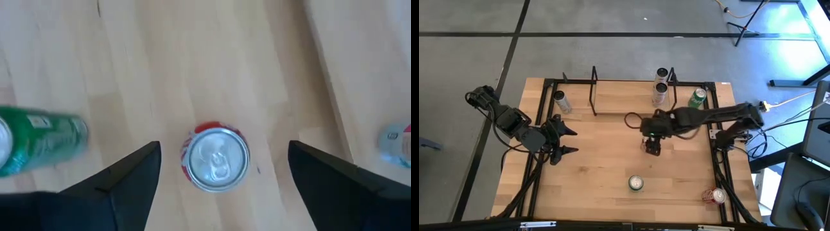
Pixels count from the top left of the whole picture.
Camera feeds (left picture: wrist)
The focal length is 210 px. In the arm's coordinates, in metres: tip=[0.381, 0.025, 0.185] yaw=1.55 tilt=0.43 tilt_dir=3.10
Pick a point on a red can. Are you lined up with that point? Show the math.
Red can: pixel (215, 159)
Where the gripper would land: (217, 143)
Error right in the picture ≈ -0.002 m
Error up in the picture ≈ -0.013 m
Picture right, in the arm's axes = (cos(yaw), sin(yaw)) = (cos(1.55), sin(1.55)) = (0.021, 1.000)
Picture up, in the arm's axes = (-sin(yaw), cos(yaw)) = (-1.000, 0.021)
Move = error right × picture right + error up × picture up = -0.002 × (0.021, 1.000) + (-0.013) × (-1.000, 0.021) = (0.013, -0.002) m
Target = tip + move = (0.381, 0.025) + (0.013, -0.002) = (0.394, 0.023) m
Length of the move = √(0.013² + (-0.002)²) = 0.013 m
Lined up (within 0.02 m)? 0.013 < 0.02, so yes
